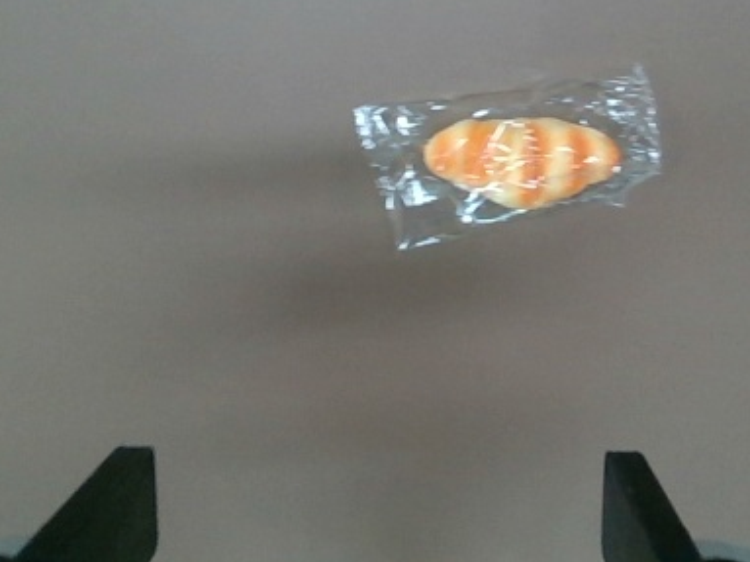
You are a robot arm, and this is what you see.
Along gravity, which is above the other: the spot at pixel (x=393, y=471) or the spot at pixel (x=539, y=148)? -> The spot at pixel (x=539, y=148).
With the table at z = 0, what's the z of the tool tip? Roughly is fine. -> 15 in.
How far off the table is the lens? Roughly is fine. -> 21 in.
